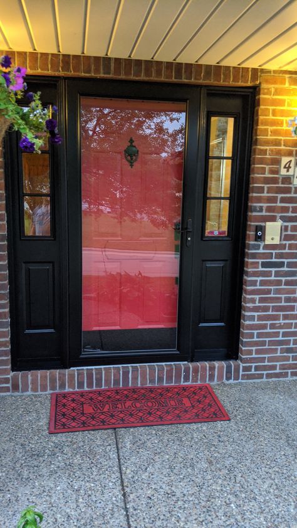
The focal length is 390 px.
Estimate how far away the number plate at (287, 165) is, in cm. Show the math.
Edge pixels: (287, 157), (287, 175)
Actual size ≈ 14.8 cm
Size in pixels = 175 − 157 = 18 px
Depth = focal length × actual size / size in pixels = 390 × 14.8 / 18 = 320.7 cm
